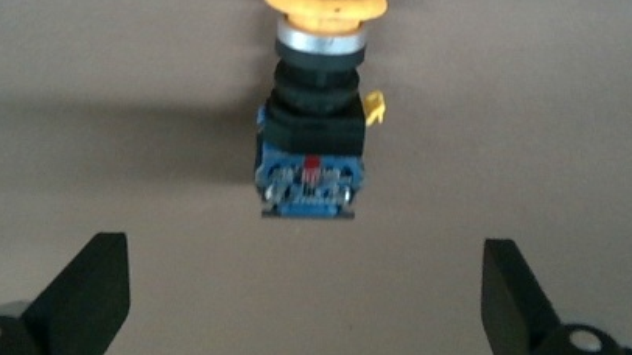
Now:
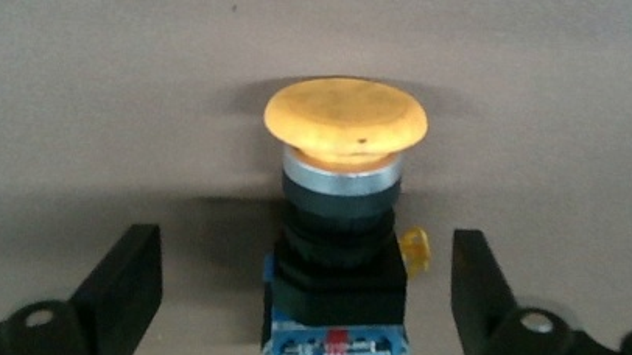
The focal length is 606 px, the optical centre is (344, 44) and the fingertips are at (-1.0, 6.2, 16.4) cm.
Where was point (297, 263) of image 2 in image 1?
[283, 107]
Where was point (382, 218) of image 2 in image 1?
[350, 76]
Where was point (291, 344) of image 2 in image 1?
[277, 168]
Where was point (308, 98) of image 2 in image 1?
out of view
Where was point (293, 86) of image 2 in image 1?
out of view
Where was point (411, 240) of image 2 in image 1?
[371, 100]
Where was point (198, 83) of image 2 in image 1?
out of view
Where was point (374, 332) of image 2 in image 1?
[340, 162]
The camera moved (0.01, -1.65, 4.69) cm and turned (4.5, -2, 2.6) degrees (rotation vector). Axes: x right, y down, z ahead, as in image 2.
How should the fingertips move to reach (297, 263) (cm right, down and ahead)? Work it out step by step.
In image 1: (283, 107)
Lens distortion: small
Without the rotation = (283, 107) rotated by (-4.5, 2, -2.6) degrees = (308, 158)
Disparity in y = 158 - 263 = -105 px
Pixels from centre = 158 - 44 = 114 px
Depth = (focal length * move down - pixels from centre * move ahead) / disparity = (606 * (-1.65) - 114 * 4.69) / (-105) = (-999.9 - 534.66) / (-105) = -1534.56 / (-105) = 14.6 cm
Right of the camera = (x - centre x) * depth / focal length = (297 - 344) * 14.6 / 606 = -1.1 cm
Down from the camera = (y - centre y) * depth / focal length = (263 - 44) * 14.6 / 606 = 5.3 cm
From the fingertips = (right, down, depth) - fingertips = (-1.1, 5.3, 14.6) - (-1.0, 6.2, 16.4) = (-0.1, -0.9, -1.8) cm
If I closed now, would that point be between the fingertips? maybe
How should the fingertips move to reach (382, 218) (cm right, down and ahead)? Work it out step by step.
In image 1: (350, 76)
Lens distortion: small
Without the rotation = (350, 76) rotated by (-4.5, 2, -2.6) degrees = (374, 123)
Disparity in y = 123 - 218 = -95 px
Pixels from centre = 123 - 44 = 79 px
Depth = (focal length * move down - pixels from centre * move ahead) / disparity = (606 * (-1.65) - 79 * 4.69) / (-95) = (-999.9 - 370.51) / (-95) = -1370.41 / (-95) = 14.4 cm
Right of the camera = (x - centre x) * depth / focal length = (382 - 344) * 14.4 / 606 = 0.9 cm
Down from the camera = (y - centre y) * depth / focal length = (218 - 44) * 14.4 / 606 = 4.1 cm
From the fingertips = (right, down, depth) - fingertips = (0.9, 4.1, 14.4) - (-1.0, 6.2, 16.4) = (1.9, -2.1, -2.0) cm
If I closed now, would that point be between the fingertips? no
